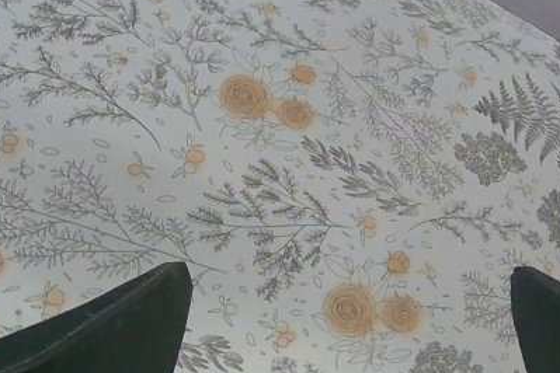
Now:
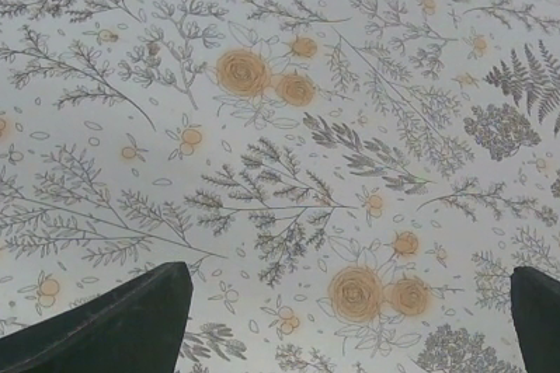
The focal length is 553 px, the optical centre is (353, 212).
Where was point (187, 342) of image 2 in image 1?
[186, 353]
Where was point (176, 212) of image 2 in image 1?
[178, 227]
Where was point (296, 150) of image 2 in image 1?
[295, 171]
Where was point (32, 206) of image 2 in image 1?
[41, 219]
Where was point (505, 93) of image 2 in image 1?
[494, 122]
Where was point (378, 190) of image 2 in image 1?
[372, 211]
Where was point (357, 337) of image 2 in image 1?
[349, 352]
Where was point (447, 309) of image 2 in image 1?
[436, 326]
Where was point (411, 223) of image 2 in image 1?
[403, 243]
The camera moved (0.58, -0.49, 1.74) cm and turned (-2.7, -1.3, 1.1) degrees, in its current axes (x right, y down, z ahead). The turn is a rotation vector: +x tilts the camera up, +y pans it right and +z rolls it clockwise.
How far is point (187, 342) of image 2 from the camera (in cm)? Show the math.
Same point in image 1: (186, 353)
Lens distortion: small
With the camera's turn undone = (186, 353) rotated by (2.7, 1.3, -1.1) degrees = (204, 328)
Disparity in x = 204 − 187 = 17 px
Pixels from centre = 204 − 353 = -149 px
Depth = (focal length × move right − pixels from centre × move ahead) / disparity = (553 × 0.58 − (-149) × 1.74) / 17 = (320.74 − (-259.26)) / 17 = 580 / 17 = 34.1 cm
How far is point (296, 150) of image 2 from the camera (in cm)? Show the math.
Same point in image 1: (295, 171)
Lens distortion: small
With the camera's turn undone = (295, 171) rotated by (2.7, 1.3, -1.1) degrees = (306, 146)
Disparity in x = 306 − 296 = 10 px
Pixels from centre = 306 − 353 = -47 px
Depth = (focal length × move right − pixels from centre × move ahead) / disparity = (553 × 0.58 − (-47) × 1.74) / 10 = (320.74 − (-81.78)) / 10 = 402.52 / 10 = 40.3 cm
